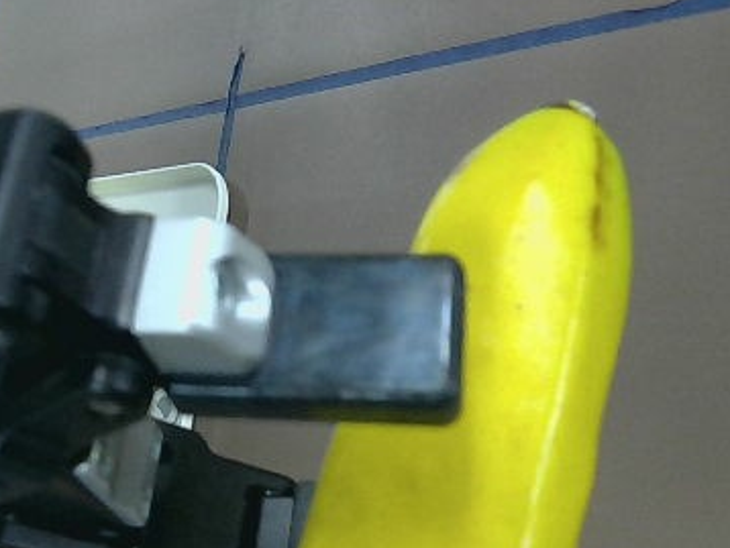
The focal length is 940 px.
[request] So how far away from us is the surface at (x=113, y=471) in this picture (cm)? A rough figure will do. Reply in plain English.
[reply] The distance between the lens and the surface at (x=113, y=471) is 18 centimetres.
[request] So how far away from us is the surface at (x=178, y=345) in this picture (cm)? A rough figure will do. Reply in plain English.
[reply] The distance between the lens and the surface at (x=178, y=345) is 12 centimetres.
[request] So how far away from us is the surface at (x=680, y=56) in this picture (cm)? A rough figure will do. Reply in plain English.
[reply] The distance between the lens and the surface at (x=680, y=56) is 47 centimetres.
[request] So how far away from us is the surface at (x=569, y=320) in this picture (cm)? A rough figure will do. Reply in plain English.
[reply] The distance between the lens and the surface at (x=569, y=320) is 15 centimetres.
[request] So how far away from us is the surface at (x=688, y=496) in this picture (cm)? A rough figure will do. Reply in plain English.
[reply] The distance between the lens and the surface at (x=688, y=496) is 41 centimetres.
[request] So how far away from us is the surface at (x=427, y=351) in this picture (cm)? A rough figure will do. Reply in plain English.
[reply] The distance between the lens and the surface at (x=427, y=351) is 12 centimetres.
